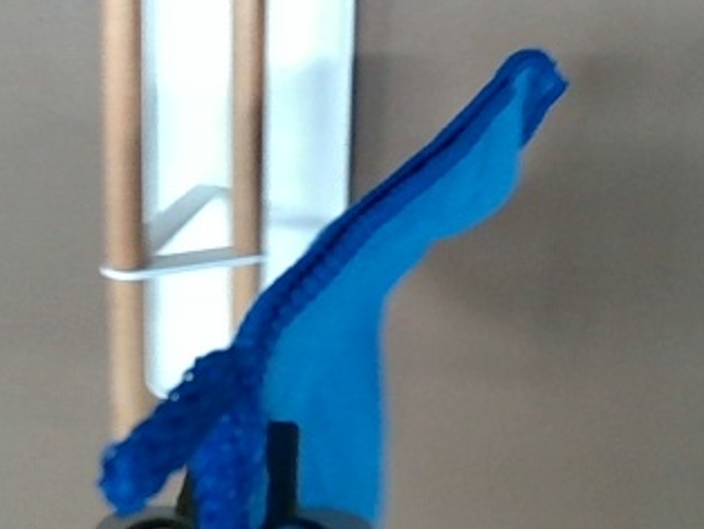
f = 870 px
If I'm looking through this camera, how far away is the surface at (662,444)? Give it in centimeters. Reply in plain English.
The surface at (662,444) sits about 47.1 cm away.
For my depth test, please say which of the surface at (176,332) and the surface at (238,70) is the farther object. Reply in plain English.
The surface at (176,332) is deeper.
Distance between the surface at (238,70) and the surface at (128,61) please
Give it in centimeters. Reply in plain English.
4.4 cm or so.
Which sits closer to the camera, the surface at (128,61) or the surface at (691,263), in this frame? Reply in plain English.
The surface at (128,61).
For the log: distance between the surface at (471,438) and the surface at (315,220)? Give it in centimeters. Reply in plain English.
About 14.6 cm.
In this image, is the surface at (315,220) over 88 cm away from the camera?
no
